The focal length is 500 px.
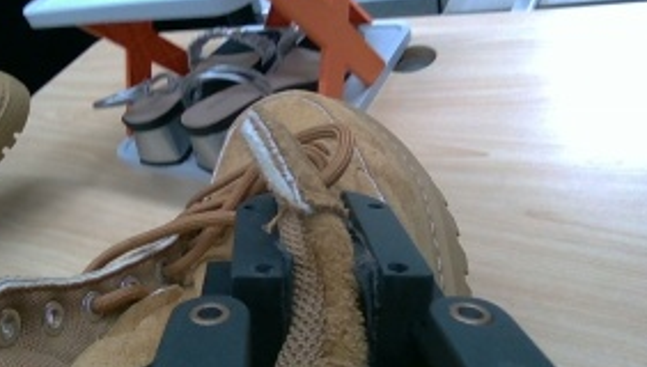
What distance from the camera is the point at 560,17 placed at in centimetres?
50.2

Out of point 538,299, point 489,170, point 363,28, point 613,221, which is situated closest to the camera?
point 538,299

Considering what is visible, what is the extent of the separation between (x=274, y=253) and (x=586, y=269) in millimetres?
274

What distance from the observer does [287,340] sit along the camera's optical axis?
7.7 centimetres

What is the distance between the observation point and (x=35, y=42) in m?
1.37

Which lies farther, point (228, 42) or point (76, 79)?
point (76, 79)

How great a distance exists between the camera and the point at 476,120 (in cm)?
42.2

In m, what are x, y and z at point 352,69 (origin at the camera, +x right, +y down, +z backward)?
(0.023, -0.097, -0.436)

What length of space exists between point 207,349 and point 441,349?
0.103 ft

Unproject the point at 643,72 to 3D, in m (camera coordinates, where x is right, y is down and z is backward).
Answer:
(0.245, -0.085, -0.416)

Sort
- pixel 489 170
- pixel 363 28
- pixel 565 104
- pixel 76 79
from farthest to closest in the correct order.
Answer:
pixel 76 79 > pixel 363 28 > pixel 565 104 > pixel 489 170

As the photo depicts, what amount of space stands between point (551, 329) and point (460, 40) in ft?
1.06

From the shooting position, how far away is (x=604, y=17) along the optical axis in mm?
484

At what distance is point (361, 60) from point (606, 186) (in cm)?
21.2

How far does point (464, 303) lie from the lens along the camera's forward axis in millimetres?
77

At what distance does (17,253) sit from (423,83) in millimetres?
414

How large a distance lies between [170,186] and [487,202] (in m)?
0.27

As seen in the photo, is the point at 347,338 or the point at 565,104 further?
the point at 565,104

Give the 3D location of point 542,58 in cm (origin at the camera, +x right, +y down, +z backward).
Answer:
(18.9, -10.8, -46.1)

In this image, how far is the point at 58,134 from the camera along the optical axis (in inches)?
23.30

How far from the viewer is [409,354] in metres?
0.08

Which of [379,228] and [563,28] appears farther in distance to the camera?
[563,28]

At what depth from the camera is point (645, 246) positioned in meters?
0.31
